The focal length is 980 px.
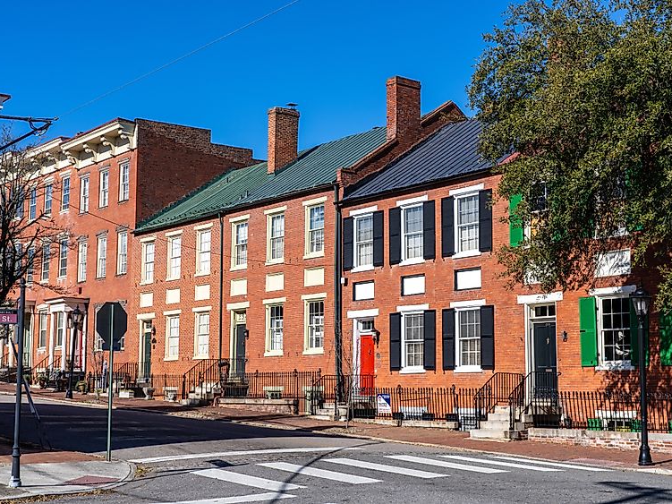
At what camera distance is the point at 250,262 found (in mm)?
36251

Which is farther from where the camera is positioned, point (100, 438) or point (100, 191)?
point (100, 191)

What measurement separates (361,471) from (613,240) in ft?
35.5

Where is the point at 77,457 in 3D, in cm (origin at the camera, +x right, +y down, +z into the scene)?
(-485, 385, 1833)

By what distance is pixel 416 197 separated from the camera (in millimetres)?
30073

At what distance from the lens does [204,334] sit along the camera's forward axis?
38138 mm

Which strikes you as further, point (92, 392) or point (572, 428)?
point (92, 392)

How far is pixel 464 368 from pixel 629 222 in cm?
999

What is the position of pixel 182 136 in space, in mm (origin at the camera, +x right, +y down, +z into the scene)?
(-7008, -5287, 44775)

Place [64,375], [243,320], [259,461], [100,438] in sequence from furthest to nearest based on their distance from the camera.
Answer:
[64,375] > [243,320] > [100,438] > [259,461]

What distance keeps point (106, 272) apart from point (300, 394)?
51.0 feet

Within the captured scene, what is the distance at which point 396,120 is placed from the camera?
34.6 meters

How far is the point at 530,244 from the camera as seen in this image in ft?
71.2

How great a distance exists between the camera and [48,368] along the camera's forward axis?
148 ft

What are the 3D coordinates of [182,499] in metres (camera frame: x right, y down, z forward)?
(-2.08, 3.36, 13.24)

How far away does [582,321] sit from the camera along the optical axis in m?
25.0

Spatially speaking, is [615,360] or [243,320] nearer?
[615,360]

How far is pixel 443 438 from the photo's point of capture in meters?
24.3

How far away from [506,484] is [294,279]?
19849mm

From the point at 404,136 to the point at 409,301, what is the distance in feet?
24.0

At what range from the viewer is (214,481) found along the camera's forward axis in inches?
594

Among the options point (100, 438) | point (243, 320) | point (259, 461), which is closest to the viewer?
point (259, 461)

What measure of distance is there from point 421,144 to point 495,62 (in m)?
13.7
